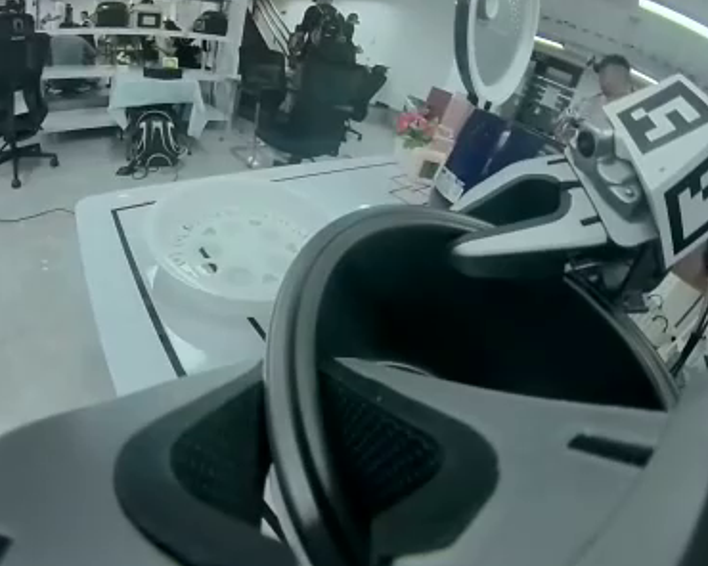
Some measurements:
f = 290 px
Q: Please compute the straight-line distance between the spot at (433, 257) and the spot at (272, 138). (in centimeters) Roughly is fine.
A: My estimate is 189 cm.
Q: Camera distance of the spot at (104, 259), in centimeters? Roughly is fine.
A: Somewhere near 24 cm.
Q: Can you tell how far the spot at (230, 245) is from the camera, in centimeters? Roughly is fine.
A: It's roughly 33 cm from the lens.
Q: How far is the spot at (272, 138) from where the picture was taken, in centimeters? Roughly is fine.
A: About 171 cm from the camera.
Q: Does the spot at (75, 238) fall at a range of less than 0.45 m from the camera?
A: nope
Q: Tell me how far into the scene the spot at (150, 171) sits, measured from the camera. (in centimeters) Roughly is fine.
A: The depth is 172 cm.
